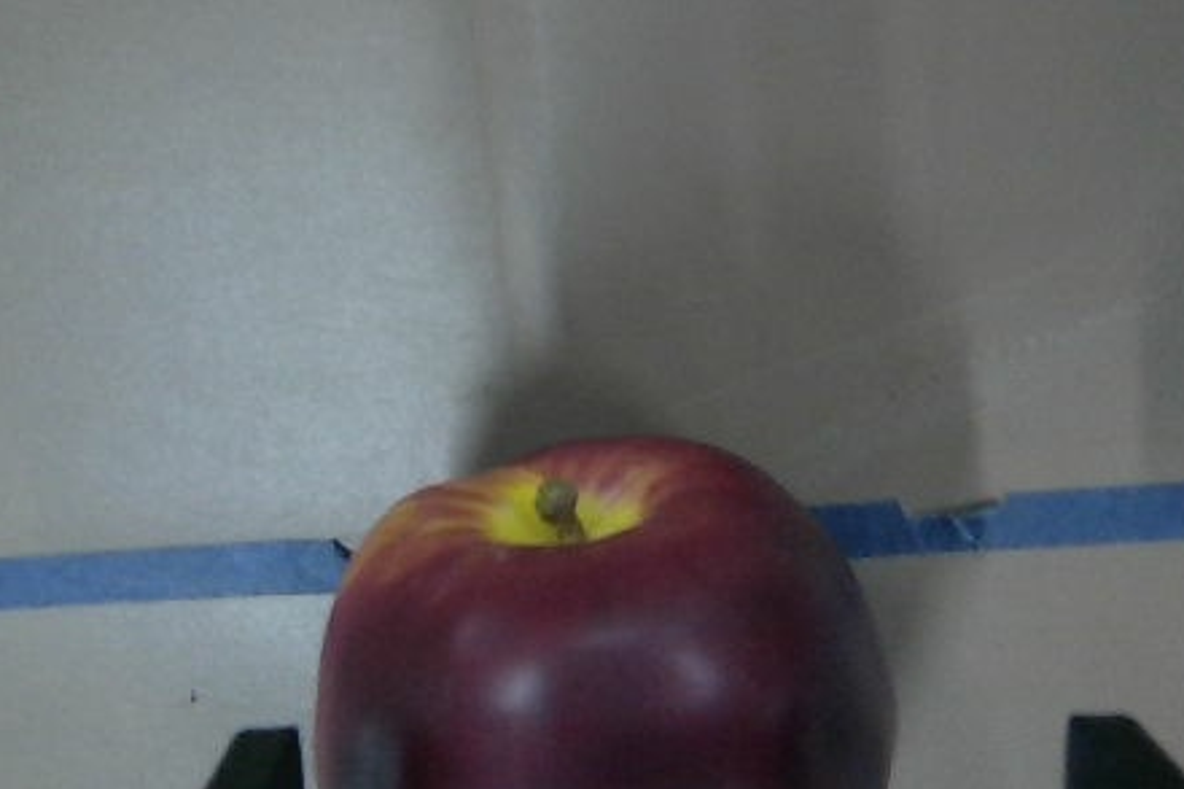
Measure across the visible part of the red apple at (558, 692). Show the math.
Physical size ≈ 7.6 cm
Edge pixels: (318, 692), (889, 692)
Size in the image = 889 − 318 = 571 px
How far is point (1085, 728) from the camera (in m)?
0.140
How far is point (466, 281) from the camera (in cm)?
19.6
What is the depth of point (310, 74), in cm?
19.0
